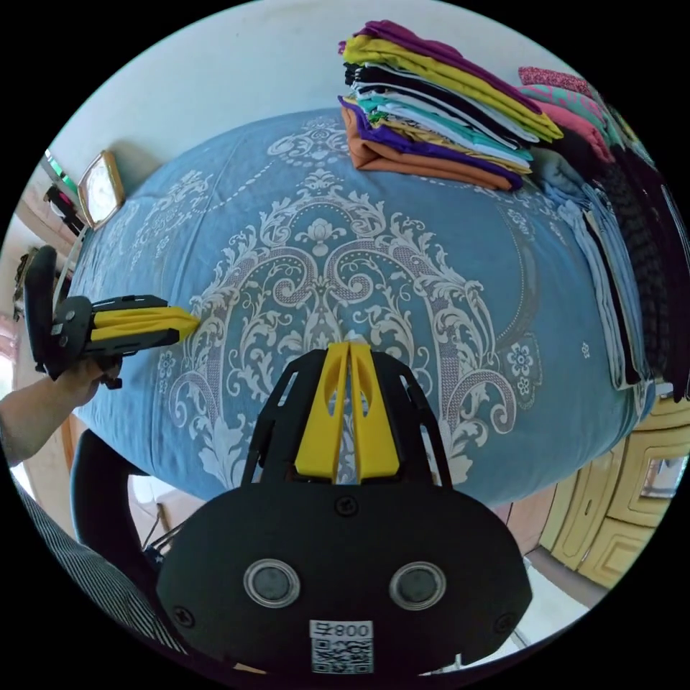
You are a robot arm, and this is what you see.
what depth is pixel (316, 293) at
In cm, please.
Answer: The camera sees pixel (316, 293) at a depth of 24.5 cm.
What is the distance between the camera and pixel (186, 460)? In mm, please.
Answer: From the lens, pixel (186, 460) is about 215 mm away.
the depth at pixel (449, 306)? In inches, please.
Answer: Relative to the camera, pixel (449, 306) sits at a depth of 9.2 in.
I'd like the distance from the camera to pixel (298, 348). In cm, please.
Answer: Pixel (298, 348) sits 23.3 cm from the camera.
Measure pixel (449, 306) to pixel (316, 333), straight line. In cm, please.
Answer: Taking depth into account, pixel (449, 306) and pixel (316, 333) are 16.9 cm apart.
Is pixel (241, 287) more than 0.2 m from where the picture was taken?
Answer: yes
